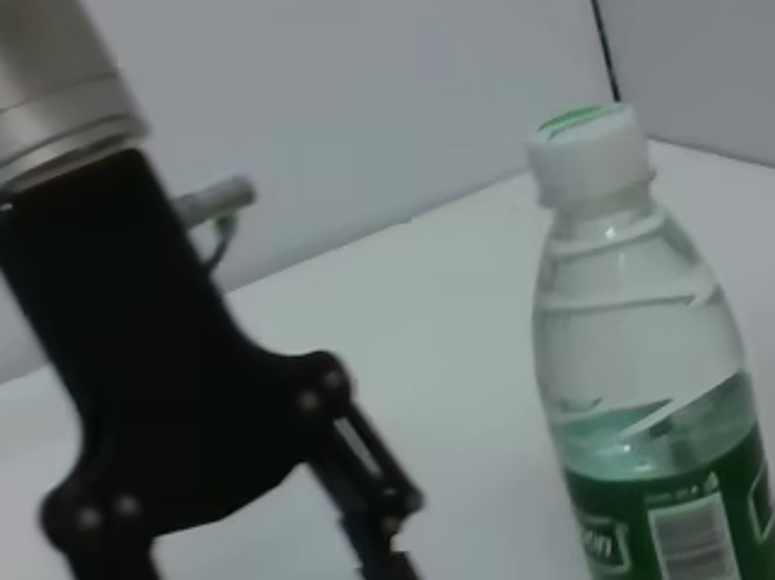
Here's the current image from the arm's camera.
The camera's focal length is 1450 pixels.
The width of the bottle cap at 586,152 is 31 millimetres.
The photo places the bottle cap at 586,152 at a depth of 384 millimetres.
